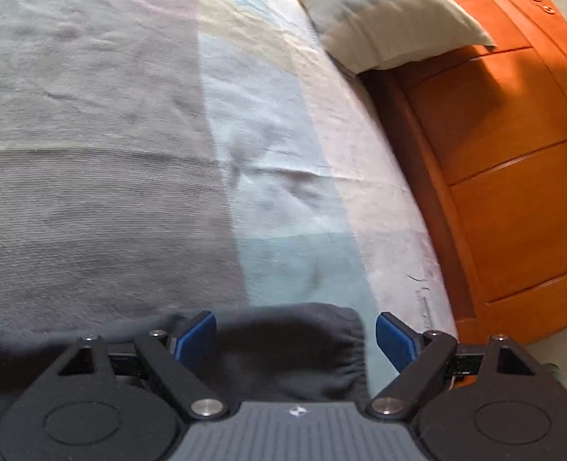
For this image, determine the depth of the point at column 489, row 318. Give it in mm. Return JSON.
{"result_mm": 507}
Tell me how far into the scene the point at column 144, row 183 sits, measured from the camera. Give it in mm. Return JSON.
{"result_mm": 176}
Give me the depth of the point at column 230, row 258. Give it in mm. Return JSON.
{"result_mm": 208}
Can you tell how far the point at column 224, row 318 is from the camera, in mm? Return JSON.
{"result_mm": 171}
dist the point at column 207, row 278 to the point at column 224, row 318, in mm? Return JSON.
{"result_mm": 30}
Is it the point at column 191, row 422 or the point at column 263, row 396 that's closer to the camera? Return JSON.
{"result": "point at column 191, row 422"}
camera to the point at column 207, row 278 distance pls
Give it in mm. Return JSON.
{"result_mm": 188}
